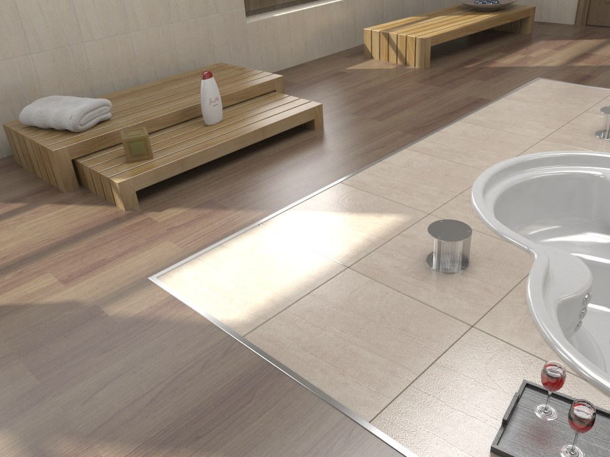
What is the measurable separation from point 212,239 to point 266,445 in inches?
40.9

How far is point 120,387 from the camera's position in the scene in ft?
5.26

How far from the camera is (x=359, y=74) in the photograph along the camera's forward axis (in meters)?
4.19

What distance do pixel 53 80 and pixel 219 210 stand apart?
59.6 inches

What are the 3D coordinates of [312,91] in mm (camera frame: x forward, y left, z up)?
(3898, -53, 933)

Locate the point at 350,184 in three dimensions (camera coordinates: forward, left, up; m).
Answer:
(2.62, -0.21, 0.20)

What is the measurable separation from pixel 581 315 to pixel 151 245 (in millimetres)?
1609

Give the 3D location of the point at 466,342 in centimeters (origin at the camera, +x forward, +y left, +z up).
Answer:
(166, -47, -33)

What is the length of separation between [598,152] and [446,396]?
1771mm

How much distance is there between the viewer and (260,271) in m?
2.06

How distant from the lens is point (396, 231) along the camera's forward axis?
223 centimetres

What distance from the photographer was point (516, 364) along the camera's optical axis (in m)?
1.57

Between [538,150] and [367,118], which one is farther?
[367,118]

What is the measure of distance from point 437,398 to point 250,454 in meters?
0.50

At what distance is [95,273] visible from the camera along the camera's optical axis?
83.5 inches

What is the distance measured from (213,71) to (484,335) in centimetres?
264

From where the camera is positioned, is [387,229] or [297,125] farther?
[297,125]

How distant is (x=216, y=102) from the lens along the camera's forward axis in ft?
9.82

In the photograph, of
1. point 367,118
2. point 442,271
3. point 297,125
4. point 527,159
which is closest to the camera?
point 442,271

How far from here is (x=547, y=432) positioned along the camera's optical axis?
1358 millimetres

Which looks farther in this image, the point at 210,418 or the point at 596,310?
the point at 596,310

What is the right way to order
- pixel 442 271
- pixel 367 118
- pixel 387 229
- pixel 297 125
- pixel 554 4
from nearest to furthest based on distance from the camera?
pixel 442 271 < pixel 387 229 < pixel 297 125 < pixel 367 118 < pixel 554 4

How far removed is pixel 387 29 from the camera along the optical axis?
445 centimetres
